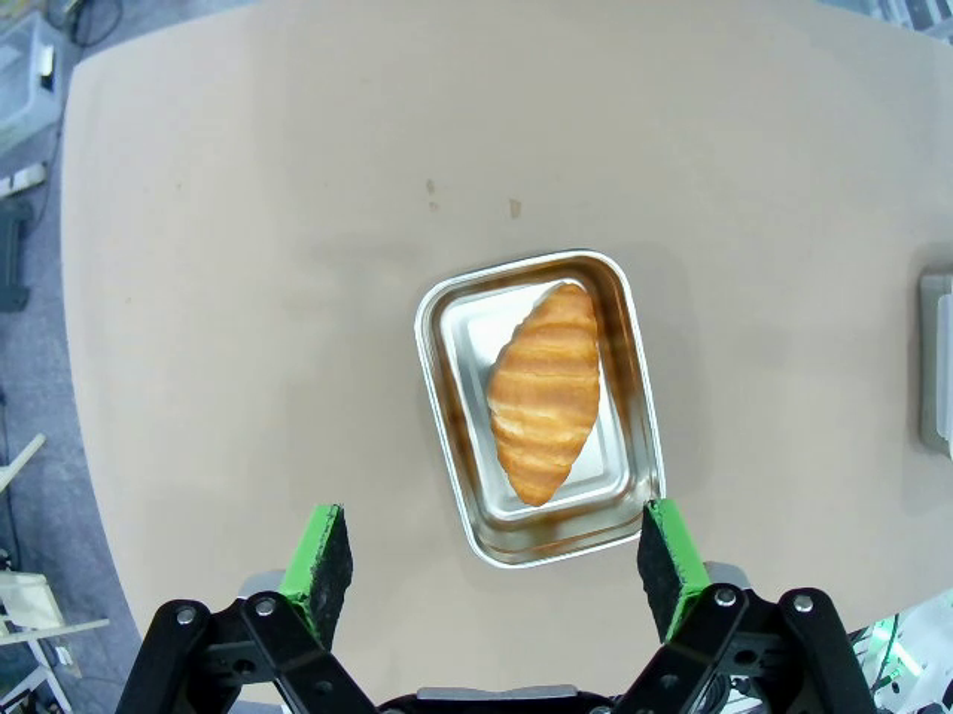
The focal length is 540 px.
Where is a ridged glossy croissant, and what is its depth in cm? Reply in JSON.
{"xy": [545, 391], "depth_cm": 32.0}
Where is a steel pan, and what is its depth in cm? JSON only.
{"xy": [448, 446], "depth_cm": 34.2}
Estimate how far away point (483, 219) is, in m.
0.35
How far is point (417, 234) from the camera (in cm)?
34.9
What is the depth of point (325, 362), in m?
0.36
